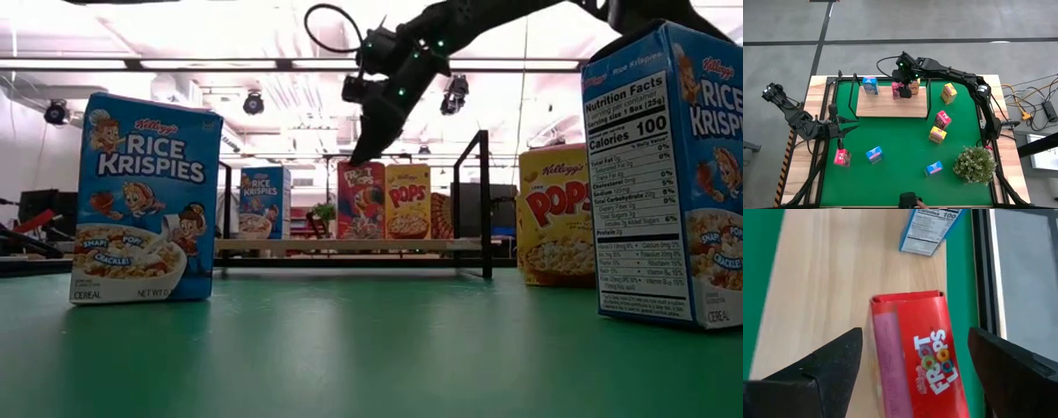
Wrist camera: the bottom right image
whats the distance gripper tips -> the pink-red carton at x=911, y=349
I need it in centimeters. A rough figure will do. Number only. 1
